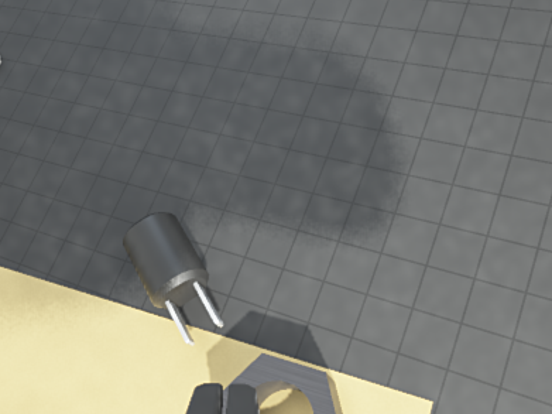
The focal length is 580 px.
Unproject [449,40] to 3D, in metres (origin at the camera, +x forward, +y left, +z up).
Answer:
(0.251, -0.072, 0.069)

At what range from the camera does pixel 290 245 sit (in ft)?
0.750

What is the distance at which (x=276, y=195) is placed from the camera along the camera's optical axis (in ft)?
0.785

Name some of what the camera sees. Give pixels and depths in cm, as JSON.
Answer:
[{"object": "plug", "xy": [168, 266], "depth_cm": 21.3}]

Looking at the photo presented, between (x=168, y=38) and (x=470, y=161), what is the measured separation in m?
0.157

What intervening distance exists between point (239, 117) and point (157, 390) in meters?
0.121

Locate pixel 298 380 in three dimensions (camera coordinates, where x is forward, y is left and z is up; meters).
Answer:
(0.185, -0.007, -0.056)

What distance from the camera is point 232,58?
0.276 metres

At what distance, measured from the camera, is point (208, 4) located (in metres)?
0.294

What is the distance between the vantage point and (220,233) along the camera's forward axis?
0.781 feet

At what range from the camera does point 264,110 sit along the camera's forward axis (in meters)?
0.259

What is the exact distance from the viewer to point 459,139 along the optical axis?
230mm

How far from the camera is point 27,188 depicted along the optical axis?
0.897 feet
